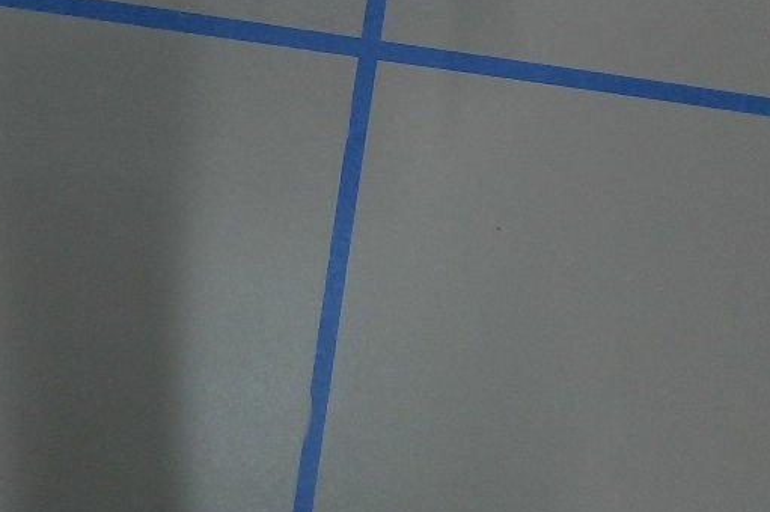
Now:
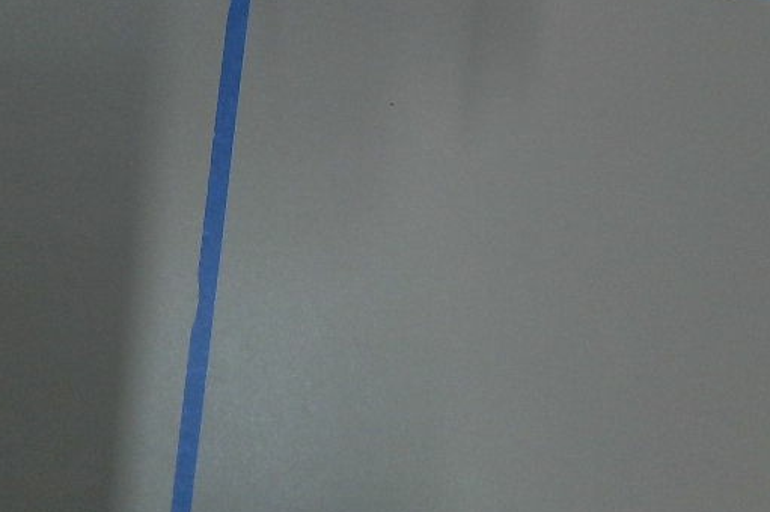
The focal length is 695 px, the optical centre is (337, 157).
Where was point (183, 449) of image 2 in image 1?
out of view
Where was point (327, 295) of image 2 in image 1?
[433, 406]
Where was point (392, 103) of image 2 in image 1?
[497, 224]
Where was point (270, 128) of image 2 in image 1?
[383, 248]
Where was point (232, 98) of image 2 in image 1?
[348, 220]
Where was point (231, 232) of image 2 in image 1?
[344, 346]
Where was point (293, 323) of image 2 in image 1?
[400, 431]
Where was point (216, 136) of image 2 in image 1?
[332, 255]
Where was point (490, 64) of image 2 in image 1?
[589, 187]
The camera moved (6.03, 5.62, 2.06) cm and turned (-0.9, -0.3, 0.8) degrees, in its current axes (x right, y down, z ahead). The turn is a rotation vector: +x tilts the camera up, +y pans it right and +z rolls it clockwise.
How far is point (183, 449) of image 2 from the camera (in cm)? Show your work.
In image 1: out of view, so can't triangulate
Depth ≈ 35.4 cm
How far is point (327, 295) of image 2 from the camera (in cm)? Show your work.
In image 1: (433, 406)
Lens distortion: small
Corrected for the turn = (433, 406) rotated by (0.9, 0.3, -0.8) degrees = (440, 393)
Disparity in x = 440 − 327 = 113 px
Pixels from centre = 440 − 337 = 103 px
Depth = (focal length × move right − pixels from centre × move ahead) / disparity = (695 × 6.03 − 103 × 2.06) / 113 = (4190.85 − 212.18) / 113 = 3978.67 / 113 = 35.2 cm
